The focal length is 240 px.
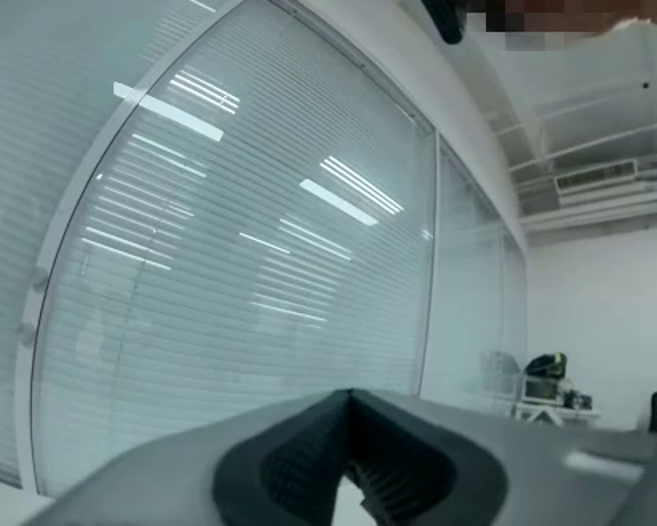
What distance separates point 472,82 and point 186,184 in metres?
2.979

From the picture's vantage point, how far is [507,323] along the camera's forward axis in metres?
1.903

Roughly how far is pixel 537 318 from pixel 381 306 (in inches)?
116.98

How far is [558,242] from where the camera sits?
2.552m

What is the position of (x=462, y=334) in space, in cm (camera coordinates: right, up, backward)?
(81.5, -43.3, -131.0)

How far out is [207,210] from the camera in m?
0.542

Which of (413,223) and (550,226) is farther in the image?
(550,226)

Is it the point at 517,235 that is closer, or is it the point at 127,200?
the point at 127,200

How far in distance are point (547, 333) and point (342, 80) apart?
3439 millimetres

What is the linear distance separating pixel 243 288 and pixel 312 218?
12.06 inches

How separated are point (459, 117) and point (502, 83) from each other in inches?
35.80

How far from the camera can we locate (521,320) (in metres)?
2.285

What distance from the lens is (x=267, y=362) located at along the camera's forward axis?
0.588 metres

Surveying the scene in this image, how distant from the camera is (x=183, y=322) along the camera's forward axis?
0.478 meters

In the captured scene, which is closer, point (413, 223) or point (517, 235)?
point (413, 223)

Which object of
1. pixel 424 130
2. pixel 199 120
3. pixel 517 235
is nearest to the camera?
pixel 199 120

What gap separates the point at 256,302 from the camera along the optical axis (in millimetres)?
594

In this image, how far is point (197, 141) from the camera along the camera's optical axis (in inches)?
21.16

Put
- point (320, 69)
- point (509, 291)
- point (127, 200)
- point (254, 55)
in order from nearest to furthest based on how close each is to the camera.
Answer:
point (127, 200) < point (254, 55) < point (320, 69) < point (509, 291)

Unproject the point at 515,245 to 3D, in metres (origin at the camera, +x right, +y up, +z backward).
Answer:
(2.147, 0.222, -2.356)

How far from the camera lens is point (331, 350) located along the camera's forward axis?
2.379ft

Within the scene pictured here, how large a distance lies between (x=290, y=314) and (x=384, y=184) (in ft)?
2.243

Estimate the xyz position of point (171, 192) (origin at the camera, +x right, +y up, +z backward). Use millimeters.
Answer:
(-360, 164, -493)
